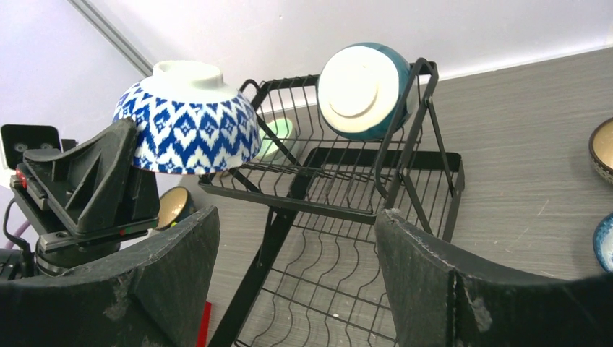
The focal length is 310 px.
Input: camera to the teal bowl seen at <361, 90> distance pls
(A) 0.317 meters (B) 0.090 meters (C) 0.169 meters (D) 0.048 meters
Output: (A) 0.317 meters
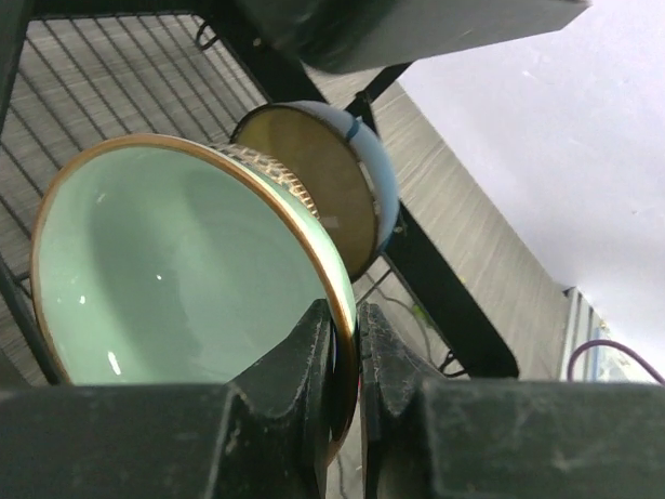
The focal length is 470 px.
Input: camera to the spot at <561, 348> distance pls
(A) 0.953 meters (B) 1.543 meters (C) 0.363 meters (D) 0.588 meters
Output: (D) 0.588 meters
